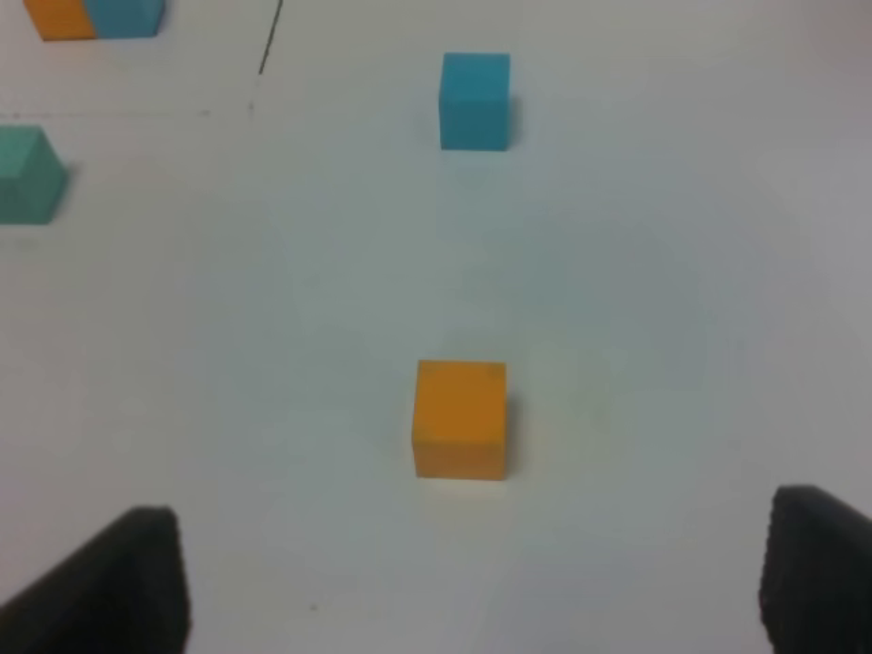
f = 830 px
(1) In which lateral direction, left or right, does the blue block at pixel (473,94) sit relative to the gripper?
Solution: Right.
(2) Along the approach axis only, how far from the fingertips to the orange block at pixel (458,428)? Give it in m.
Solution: About 0.21 meters.
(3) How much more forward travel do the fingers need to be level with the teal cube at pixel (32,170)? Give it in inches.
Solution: About 15 inches.
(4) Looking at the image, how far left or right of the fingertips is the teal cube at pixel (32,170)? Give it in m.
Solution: 0.22 meters left.
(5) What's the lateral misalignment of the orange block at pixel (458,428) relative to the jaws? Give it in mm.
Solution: 12 millimeters right.
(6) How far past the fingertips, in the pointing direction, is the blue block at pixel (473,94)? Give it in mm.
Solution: About 396 millimeters.
